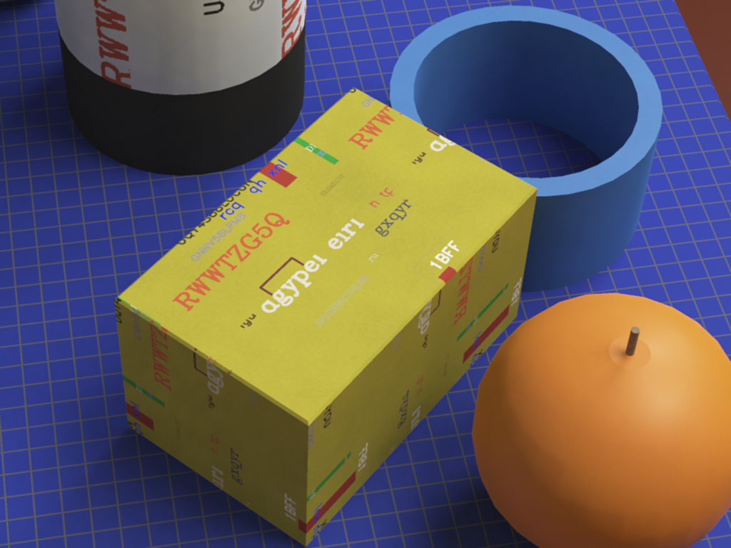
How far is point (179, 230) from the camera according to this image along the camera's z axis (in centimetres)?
61.0

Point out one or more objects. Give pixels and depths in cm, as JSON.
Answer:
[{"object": "box", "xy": [324, 310], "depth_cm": 50.6}]

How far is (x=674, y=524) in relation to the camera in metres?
0.49

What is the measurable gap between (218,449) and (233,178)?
0.13 metres

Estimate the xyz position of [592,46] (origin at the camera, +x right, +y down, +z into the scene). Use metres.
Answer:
(0.079, -0.079, 0.612)

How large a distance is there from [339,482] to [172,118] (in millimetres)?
153

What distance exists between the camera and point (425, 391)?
549 mm

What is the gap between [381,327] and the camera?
0.50 metres

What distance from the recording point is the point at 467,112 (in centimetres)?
64.5

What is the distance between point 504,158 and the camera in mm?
638

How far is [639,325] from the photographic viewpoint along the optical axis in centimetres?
49.5

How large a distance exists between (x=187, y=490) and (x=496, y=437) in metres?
0.10

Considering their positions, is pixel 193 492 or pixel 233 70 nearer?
pixel 193 492

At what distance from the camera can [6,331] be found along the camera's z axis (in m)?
0.58

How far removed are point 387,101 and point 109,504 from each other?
199mm

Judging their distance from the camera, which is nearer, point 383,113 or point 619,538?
point 619,538

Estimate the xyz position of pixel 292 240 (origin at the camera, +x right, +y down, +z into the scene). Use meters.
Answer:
(-0.022, -0.010, 0.523)

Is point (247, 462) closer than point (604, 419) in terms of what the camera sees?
No
